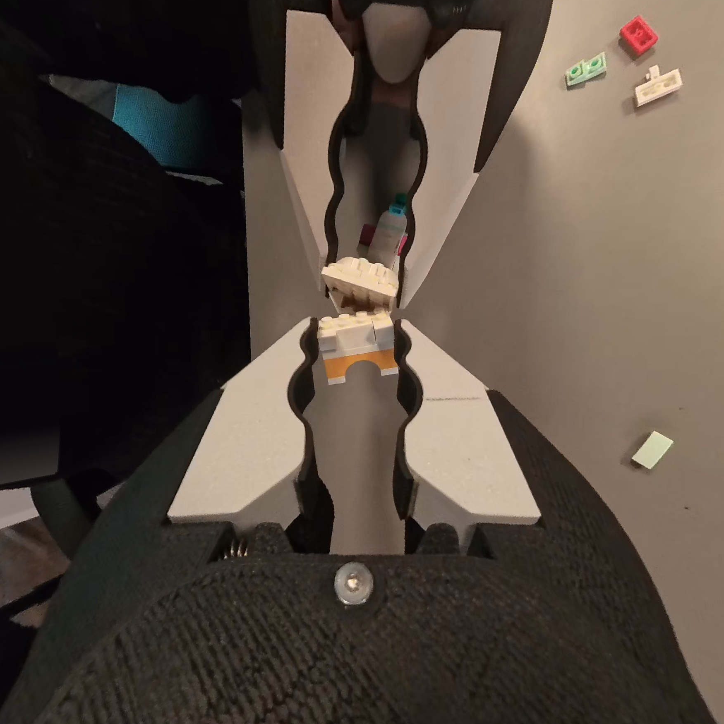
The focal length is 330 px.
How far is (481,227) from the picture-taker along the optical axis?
0.649 feet

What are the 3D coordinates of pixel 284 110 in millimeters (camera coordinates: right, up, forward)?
(-29, 94, 121)

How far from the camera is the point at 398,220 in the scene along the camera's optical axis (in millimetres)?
185

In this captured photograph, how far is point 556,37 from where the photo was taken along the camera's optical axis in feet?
0.578

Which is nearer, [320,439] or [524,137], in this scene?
[524,137]

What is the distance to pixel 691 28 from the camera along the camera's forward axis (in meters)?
0.153

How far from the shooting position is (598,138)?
0.561 ft

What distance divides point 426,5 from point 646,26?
129mm

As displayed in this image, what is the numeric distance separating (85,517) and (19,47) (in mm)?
512

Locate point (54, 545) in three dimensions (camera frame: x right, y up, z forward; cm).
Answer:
(-172.0, -102.0, 186.7)

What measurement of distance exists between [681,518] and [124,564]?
0.224 m

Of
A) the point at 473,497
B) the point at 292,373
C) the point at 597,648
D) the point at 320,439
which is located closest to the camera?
the point at 597,648

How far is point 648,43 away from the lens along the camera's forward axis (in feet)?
0.511

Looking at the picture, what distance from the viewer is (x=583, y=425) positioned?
18.0cm

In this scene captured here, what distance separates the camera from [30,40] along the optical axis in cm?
21.3

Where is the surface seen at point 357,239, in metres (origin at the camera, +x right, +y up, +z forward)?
(-0.003, 0.088, 0.234)

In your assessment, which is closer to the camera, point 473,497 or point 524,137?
point 473,497

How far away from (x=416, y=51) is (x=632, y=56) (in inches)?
4.76

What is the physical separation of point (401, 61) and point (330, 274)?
9.1 cm

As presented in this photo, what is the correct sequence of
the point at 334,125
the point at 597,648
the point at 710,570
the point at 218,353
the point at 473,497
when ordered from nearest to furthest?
the point at 597,648 < the point at 473,497 < the point at 334,125 < the point at 710,570 < the point at 218,353

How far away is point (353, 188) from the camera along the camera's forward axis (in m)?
0.233

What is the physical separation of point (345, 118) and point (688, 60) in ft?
0.554

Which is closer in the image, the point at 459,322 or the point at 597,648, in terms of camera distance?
the point at 597,648
